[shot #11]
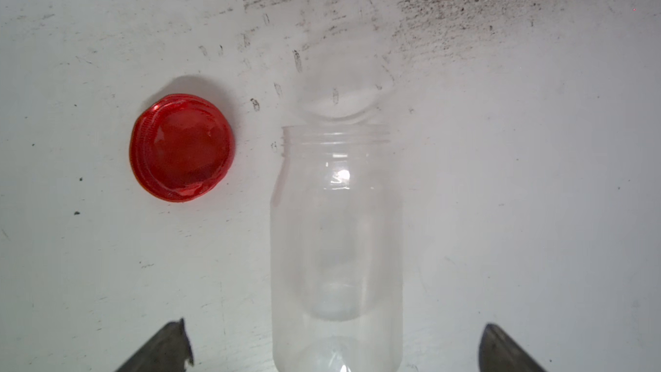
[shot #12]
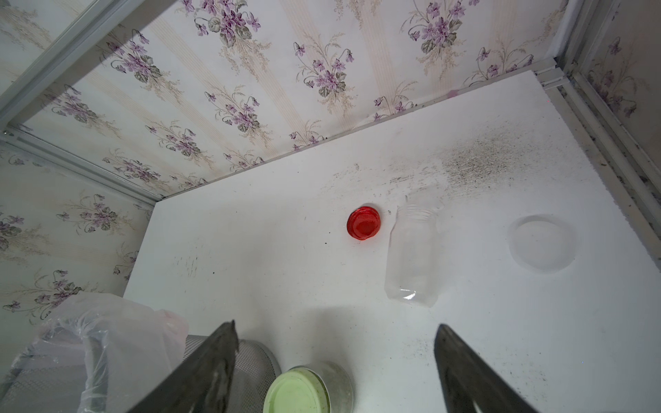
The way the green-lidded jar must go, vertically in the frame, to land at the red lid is up.
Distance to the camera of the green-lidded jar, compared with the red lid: closer.
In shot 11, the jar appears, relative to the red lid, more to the right.
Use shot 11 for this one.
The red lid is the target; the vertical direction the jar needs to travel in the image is up.
